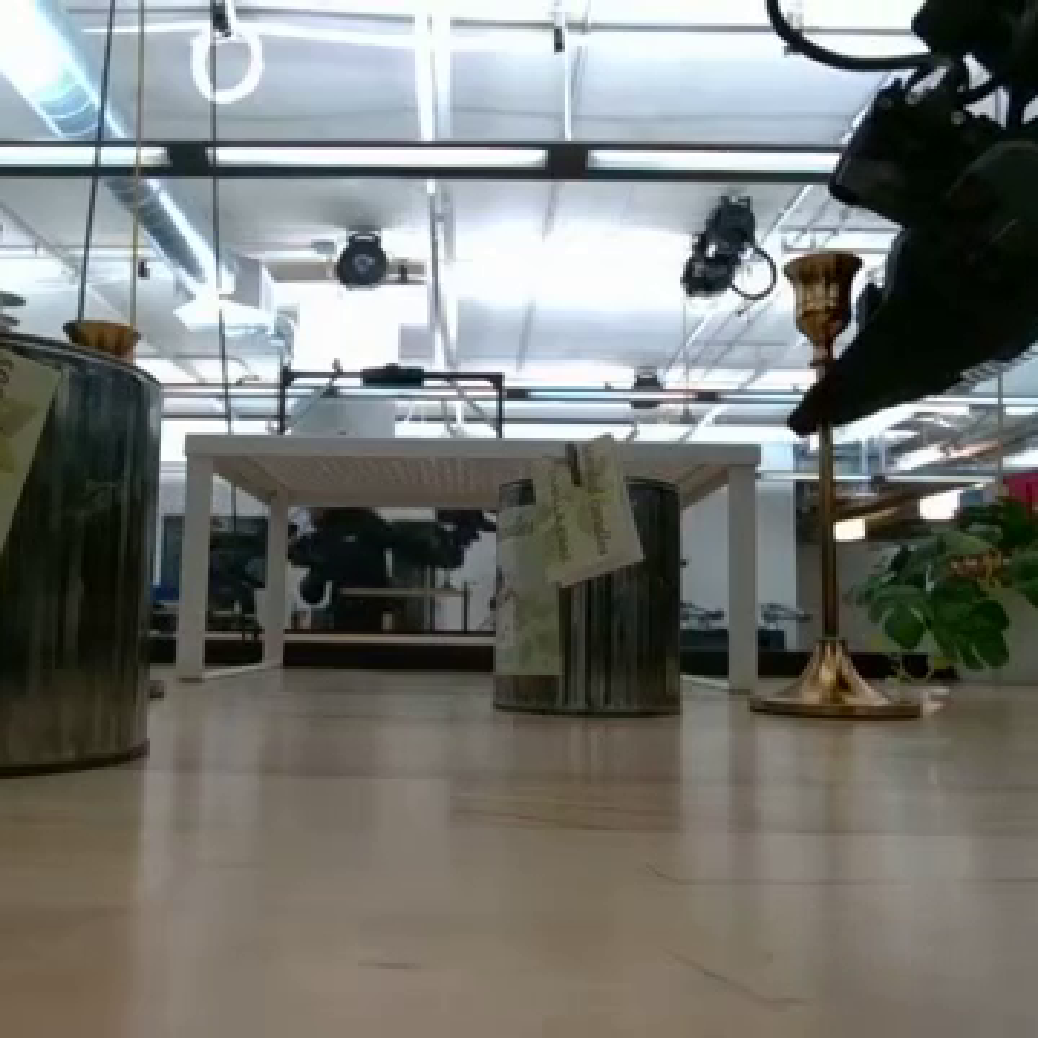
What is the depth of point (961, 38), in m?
0.402
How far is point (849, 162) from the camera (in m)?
0.404
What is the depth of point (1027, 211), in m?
0.306
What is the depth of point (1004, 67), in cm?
39.1
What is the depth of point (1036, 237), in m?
0.305
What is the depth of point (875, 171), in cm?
39.9
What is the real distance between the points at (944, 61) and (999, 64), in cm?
5.0
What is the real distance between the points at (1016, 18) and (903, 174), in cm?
7.1
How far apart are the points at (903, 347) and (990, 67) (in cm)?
13.4
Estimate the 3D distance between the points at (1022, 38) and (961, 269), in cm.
11.0
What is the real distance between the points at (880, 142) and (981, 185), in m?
0.086
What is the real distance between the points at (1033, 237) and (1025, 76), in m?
0.130
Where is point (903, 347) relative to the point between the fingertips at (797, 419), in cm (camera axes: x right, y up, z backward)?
3.2, 2.6, 3.0
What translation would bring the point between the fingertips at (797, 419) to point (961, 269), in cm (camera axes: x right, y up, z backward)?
4.3, 5.1, 5.2
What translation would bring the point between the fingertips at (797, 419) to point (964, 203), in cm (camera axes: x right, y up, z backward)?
5.3, 8.2, 3.5
